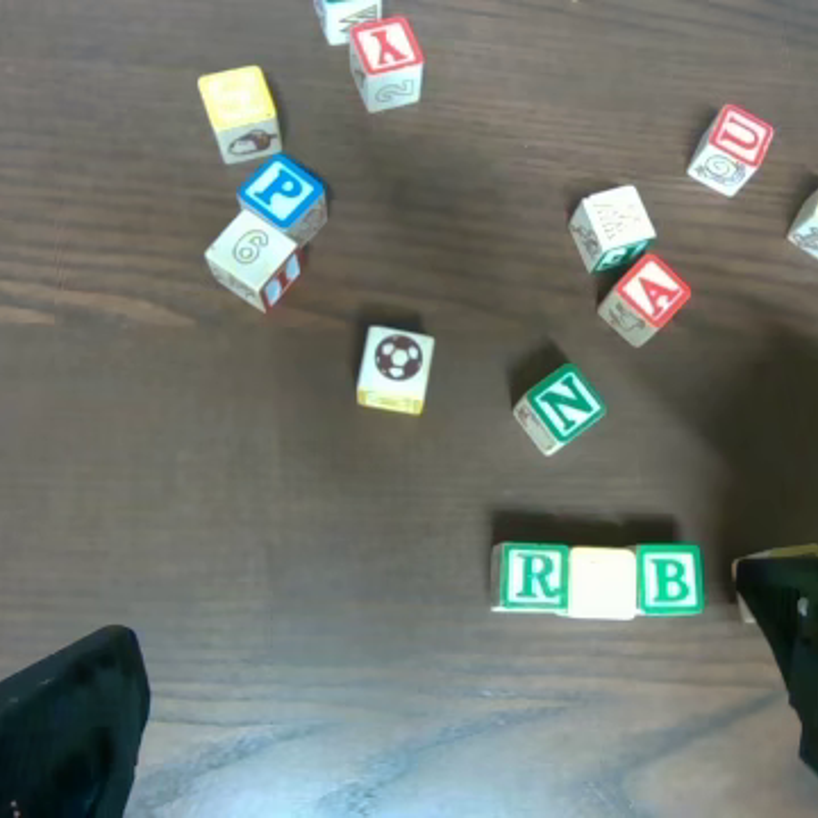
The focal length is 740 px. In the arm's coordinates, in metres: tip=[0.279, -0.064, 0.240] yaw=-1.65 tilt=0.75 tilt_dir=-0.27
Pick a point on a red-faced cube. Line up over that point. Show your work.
Red-faced cube: at (650, 294)
Spot straight below the gripper: (393, 632)
Offset right in the picture ≈ 0.114 m
Offset up in the picture ≈ 0.159 m
Picture right, in the arm's axes = (cos(yaw), sin(yaw)) = (cos(-1.65), sin(-1.65)) = (-0.079, -0.997)
Picture up, in the arm's axes = (-sin(yaw), cos(yaw)) = (0.997, -0.079)
Move = offset right × picture right + offset up × picture up = 0.114 × (-0.079, -0.997) + 0.159 × (0.997, -0.079) = (0.150, -0.126) m
Target = tip + move = (0.279, -0.064) + (0.150, -0.126) = (0.429, -0.190) m
Distance to move = √(0.150² + (-0.126)²) = 0.196 m
Lined up to begin with (within 0.02 m)? 0.196 ≥ 0.02, so no
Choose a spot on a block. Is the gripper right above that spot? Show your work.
Block: at (235, 89)
Spot straight below the gripper: (393, 632)
Offset right in the picture ≈ -0.089 m
Offset up in the picture ≈ 0.245 m
Picture right, in the arm's axes = (cos(yaw), sin(yaw)) = (cos(-1.65), sin(-1.65)) = (-0.079, -0.997)
Picture up, in the arm's axes = (-sin(yaw), cos(yaw)) = (0.997, -0.079)
Move = offset right × picture right + offset up × picture up = -0.089 × (-0.079, -0.997) + 0.245 × (0.997, -0.079) = (0.251, 0.069) m
Target = tip + move = (0.279, -0.064) + (0.251, 0.069) = (0.530, 0.005) m
Distance to move = √(0.251² + 0.069²) = 0.260 m
Lined up (within 0.02 m)? 0.260 ≥ 0.02, so no
